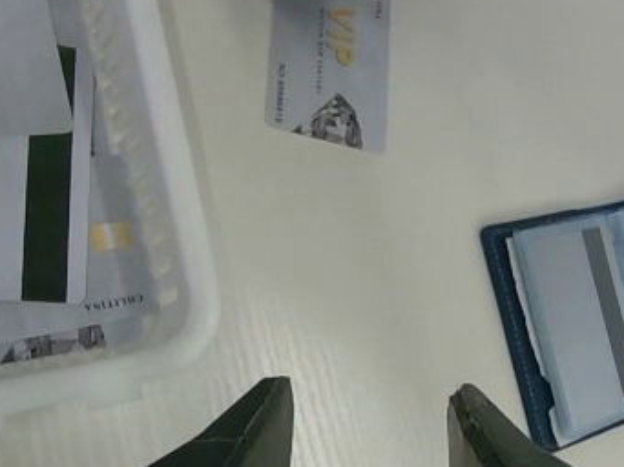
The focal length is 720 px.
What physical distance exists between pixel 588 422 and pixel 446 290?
0.290 feet

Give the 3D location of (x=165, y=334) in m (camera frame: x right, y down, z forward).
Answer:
(-0.044, 0.031, 0.215)

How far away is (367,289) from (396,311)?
16 millimetres

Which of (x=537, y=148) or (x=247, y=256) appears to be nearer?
(x=247, y=256)

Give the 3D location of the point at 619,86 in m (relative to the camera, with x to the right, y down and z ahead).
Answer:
(0.162, -0.077, 0.375)

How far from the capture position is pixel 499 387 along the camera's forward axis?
0.30m

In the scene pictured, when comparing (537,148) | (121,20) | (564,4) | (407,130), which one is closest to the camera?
(121,20)

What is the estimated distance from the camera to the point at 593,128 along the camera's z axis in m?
0.36

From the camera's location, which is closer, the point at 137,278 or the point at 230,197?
the point at 137,278

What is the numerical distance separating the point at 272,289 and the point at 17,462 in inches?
4.02

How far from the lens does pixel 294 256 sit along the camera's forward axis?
0.890ft

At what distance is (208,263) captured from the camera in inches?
8.39

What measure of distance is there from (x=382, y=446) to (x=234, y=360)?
0.07 meters

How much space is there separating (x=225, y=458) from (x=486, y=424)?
0.04m

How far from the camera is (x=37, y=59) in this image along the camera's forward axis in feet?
0.79

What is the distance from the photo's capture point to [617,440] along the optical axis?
12.52 inches

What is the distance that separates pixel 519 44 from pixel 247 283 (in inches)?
7.37

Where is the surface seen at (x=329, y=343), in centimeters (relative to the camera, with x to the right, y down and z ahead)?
(0.7, 4.2, 26.8)

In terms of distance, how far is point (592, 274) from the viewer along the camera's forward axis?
12.65 inches

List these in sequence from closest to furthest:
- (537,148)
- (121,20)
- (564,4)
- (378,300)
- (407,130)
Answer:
(121,20), (378,300), (407,130), (537,148), (564,4)

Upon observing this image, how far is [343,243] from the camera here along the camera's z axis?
282 mm

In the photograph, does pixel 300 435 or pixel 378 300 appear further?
pixel 378 300

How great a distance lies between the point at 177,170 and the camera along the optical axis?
216 millimetres
